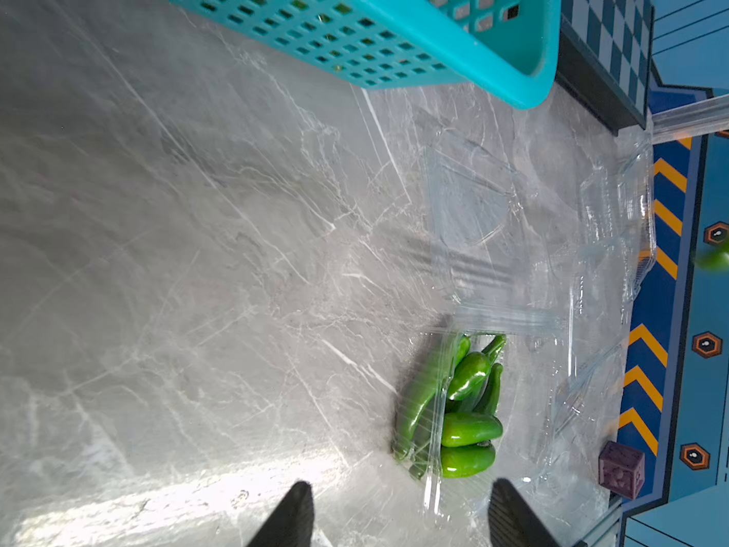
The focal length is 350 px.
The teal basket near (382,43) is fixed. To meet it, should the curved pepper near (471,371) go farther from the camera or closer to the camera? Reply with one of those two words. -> closer
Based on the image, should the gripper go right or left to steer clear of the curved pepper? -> left
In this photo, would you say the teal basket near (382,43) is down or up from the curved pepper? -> up
